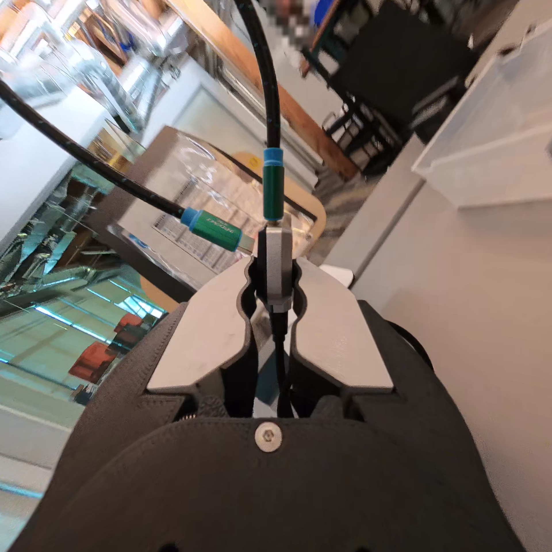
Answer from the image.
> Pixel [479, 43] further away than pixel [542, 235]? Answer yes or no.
Yes.
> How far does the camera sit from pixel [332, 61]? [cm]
Roughly 407cm.
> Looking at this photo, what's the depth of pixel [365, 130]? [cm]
Roughly 214cm.
